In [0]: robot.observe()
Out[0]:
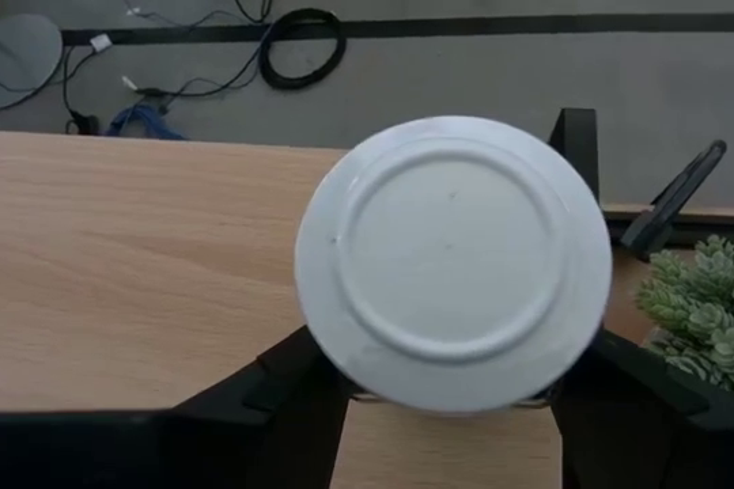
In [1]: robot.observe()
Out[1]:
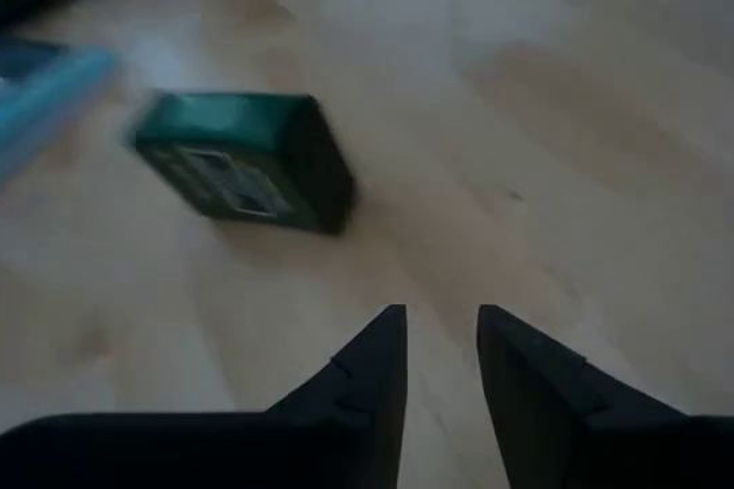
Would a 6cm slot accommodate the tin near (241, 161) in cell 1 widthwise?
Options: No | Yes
No

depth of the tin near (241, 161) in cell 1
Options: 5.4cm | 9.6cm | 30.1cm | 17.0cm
17.0cm

